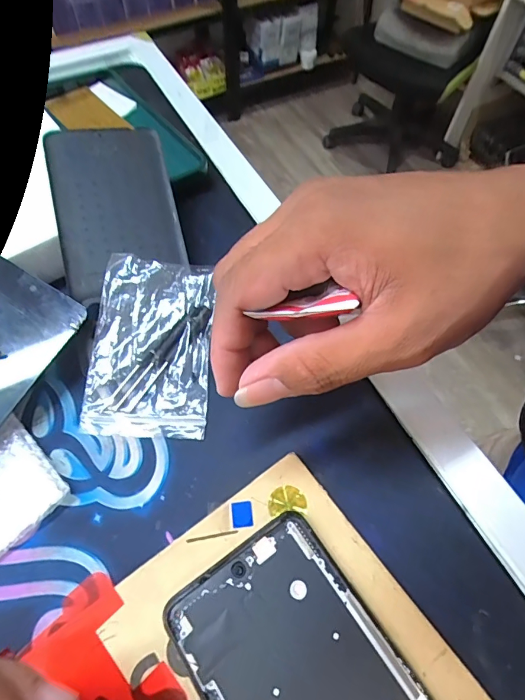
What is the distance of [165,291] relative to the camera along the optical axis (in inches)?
10.03

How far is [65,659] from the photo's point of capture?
0.18 meters

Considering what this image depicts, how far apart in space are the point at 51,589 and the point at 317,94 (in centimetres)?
209.9

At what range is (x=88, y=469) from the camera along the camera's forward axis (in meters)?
0.22

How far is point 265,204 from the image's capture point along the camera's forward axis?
323 millimetres

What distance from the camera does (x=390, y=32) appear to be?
1.35 metres

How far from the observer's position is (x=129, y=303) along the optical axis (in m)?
0.25

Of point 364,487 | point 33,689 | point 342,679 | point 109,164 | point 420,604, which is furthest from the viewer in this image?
point 109,164

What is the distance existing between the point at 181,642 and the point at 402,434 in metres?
0.15

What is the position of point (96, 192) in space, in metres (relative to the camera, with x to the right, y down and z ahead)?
(-0.106, -0.100, 0.267)

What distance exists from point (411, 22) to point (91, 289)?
1.58 m

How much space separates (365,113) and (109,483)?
2203 mm

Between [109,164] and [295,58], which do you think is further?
[295,58]

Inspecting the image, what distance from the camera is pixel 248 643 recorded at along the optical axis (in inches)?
7.02

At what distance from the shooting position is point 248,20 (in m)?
1.52

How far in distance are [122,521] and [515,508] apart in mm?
204

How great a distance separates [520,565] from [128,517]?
0.646 feet

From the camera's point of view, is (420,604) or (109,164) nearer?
(420,604)

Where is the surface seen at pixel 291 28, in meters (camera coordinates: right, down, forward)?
(0.105, -1.181, 1.537)

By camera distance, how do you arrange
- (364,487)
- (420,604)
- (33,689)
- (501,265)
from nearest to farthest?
(33,689) → (501,265) → (420,604) → (364,487)

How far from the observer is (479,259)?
143mm

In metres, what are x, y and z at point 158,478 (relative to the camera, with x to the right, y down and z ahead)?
(-0.055, 0.068, 0.223)
